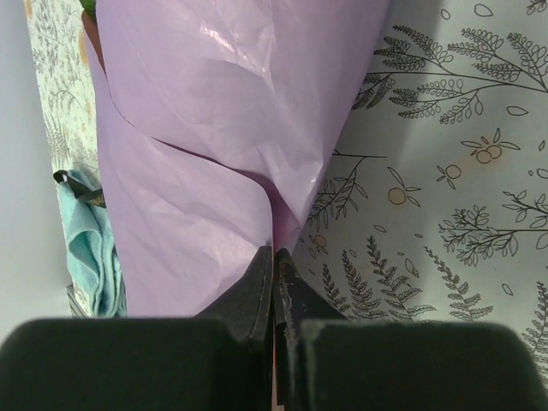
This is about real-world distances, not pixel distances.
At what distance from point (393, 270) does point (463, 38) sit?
0.103 metres

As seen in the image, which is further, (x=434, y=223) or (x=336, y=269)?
(x=336, y=269)

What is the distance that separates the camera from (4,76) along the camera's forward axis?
59.7cm

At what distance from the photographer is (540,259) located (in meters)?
0.131

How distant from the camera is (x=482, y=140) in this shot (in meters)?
0.137

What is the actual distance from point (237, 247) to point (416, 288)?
0.279ft

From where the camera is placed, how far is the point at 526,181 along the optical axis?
0.129 meters

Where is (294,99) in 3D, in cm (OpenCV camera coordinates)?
(0.7, -3.8, 13.2)

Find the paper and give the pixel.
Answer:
[201, 128]

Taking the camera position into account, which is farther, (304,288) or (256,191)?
(256,191)

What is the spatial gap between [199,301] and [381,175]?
104 mm

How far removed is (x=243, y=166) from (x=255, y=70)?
3.7 centimetres

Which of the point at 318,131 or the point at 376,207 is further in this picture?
the point at 376,207

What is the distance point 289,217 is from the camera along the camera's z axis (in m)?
0.149

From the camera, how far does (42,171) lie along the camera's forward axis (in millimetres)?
673

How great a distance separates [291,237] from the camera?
150mm

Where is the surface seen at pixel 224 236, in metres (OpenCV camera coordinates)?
(-0.021, 0.013, 0.159)

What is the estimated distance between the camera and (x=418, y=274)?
0.168 metres
